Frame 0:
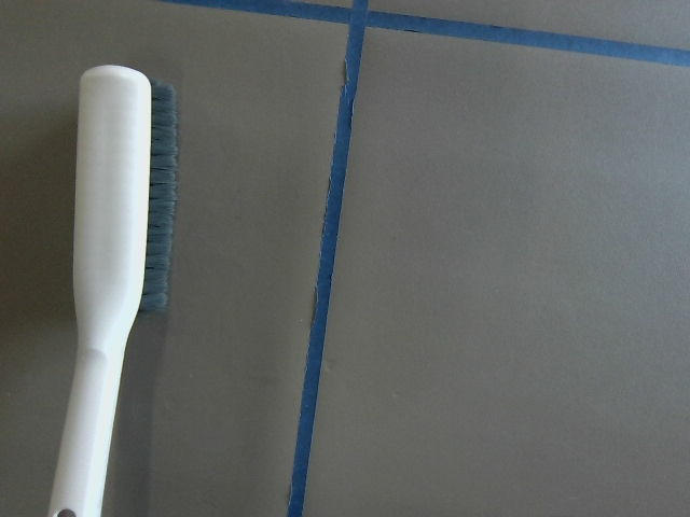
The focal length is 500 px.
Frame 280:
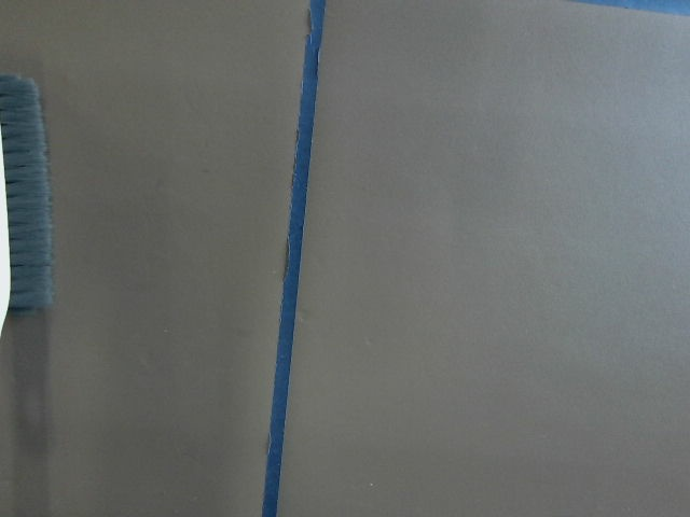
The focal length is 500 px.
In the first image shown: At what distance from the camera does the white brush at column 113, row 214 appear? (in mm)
278
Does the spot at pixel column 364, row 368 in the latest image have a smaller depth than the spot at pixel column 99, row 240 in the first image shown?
No.
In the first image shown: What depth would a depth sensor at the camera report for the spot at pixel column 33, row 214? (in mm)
330
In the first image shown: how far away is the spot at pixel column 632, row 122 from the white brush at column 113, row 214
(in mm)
326
